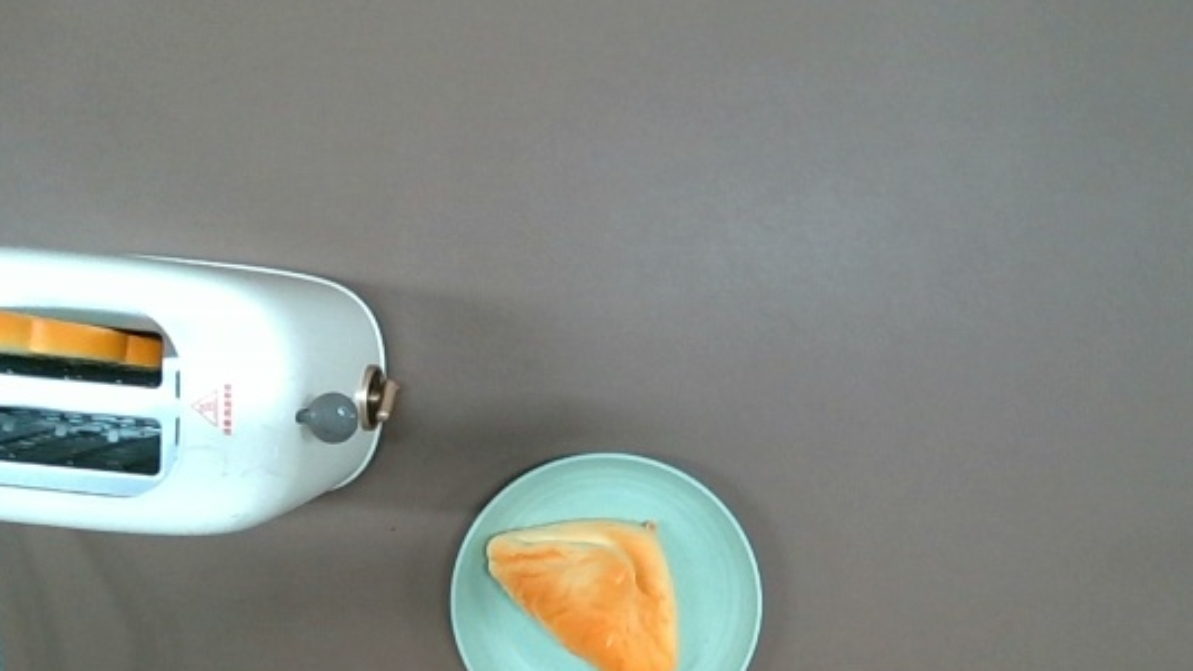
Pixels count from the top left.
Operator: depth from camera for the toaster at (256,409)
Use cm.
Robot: ~39.2 cm
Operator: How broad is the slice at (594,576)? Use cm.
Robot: ~9.9 cm
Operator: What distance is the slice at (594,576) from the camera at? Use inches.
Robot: ~20.5 in
